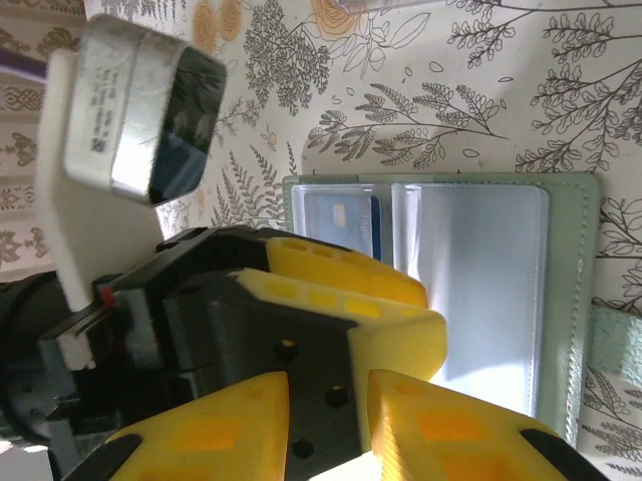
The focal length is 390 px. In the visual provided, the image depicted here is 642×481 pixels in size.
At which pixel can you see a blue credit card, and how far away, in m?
(341,215), 0.193 m

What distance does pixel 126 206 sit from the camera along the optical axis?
0.128 m

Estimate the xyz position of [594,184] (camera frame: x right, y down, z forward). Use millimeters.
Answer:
(82, -17, 117)

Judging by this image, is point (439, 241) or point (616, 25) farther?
point (439, 241)

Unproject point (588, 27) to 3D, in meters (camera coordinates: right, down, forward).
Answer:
(0.077, -0.062, 0.113)

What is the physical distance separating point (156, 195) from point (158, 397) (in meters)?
0.053

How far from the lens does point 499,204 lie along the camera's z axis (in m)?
0.134

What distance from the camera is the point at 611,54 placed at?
0.111 meters

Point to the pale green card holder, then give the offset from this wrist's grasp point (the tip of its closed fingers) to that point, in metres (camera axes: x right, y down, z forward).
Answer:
(577,251), offset (0.077, -0.032, 0.027)

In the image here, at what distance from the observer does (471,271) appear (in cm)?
14.7

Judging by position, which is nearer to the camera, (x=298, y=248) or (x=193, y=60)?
(x=193, y=60)

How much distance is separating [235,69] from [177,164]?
18.1cm

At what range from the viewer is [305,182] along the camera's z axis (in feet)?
0.701

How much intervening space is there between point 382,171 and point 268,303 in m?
0.105

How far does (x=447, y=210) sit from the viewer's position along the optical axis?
0.493ft

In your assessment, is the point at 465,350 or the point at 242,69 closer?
the point at 465,350

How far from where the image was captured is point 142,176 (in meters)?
0.101

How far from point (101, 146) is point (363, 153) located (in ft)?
0.390

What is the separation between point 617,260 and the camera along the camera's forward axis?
0.118 meters
